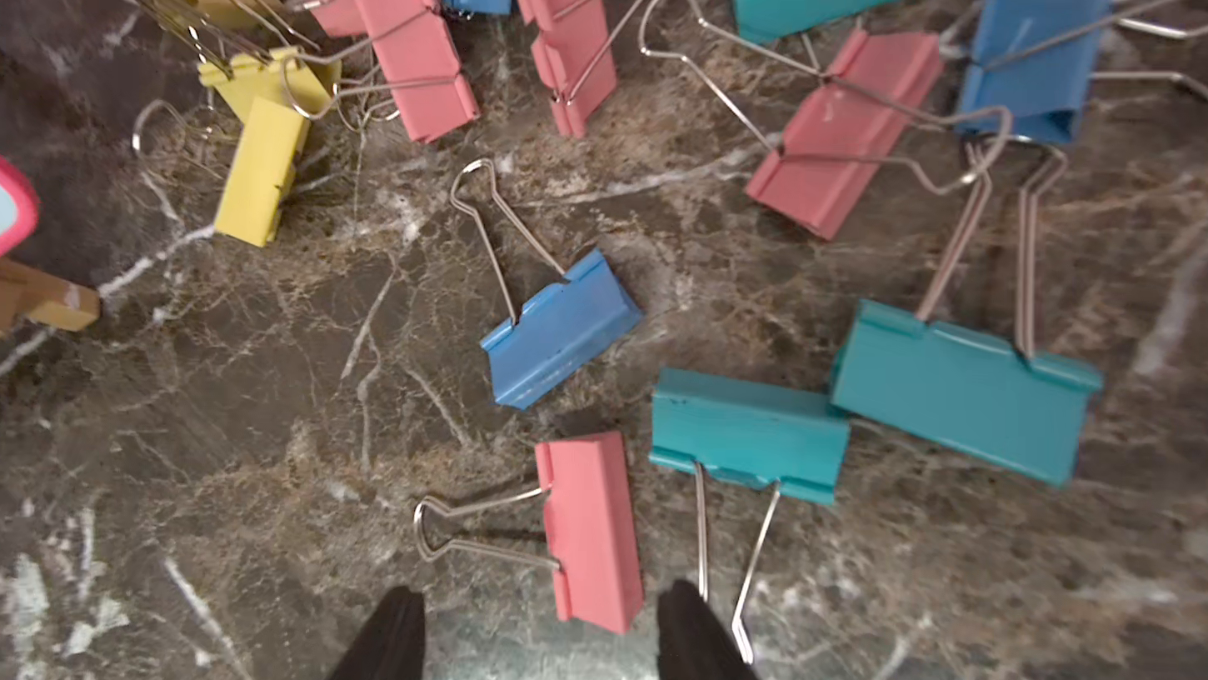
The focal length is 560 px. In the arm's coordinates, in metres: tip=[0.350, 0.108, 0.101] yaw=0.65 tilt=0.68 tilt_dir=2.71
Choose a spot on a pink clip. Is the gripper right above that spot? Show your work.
Pink clip: pixel (591, 544)
Where the gripper would land: (629, 513)
Gap right in the image ~ -0.011 m
Gap up in the image ~ -0.009 m
Image right, in the arm's axes = (cos(yaw), sin(yaw)) = (cos(0.65), sin(0.65)) = (0.796, 0.605)
Image up, in the arm's axes = (-sin(yaw), cos(yaw)) = (-0.605, 0.796)
Move = gap right * image right + gap up * image up = -0.011 * (0.796, 0.605) + (-0.009) * (-0.605, 0.796) = (-0.003, -0.014) m
New position = tip + move = (0.350, 0.108) + (-0.003, -0.014) = (0.347, 0.094) m
Length of the move = sqrt((-0.003)**2 + (-0.014)**2) = 0.014 m
Lined up (within 0.02 m)? 0.014 < 0.02, so yes
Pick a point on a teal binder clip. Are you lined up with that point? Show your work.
Teal binder clip: pixel (941, 382)
Where the gripper would land: (629, 513)
Gap right in the image ~ 0.080 m
Gap up in the image ~ 0.037 m
Image right, in the arm's axes = (cos(yaw), sin(yaw)) = (cos(0.65), sin(0.65)) = (0.796, 0.605)
Image up, in the arm's axes = (-sin(yaw), cos(yaw)) = (-0.605, 0.796)
Move = gap right * image right + gap up * image up = 0.080 * (0.796, 0.605) + 0.037 * (-0.605, 0.796) = (0.041, 0.078) m
New position = tip + move = (0.350, 0.108) + (0.041, 0.078) = (0.391, 0.186) m
Length of the move = sqrt(0.041**2 + 0.078**2) = 0.088 m
Lined up (within 0.02 m)? 0.088 >= 0.02, so no
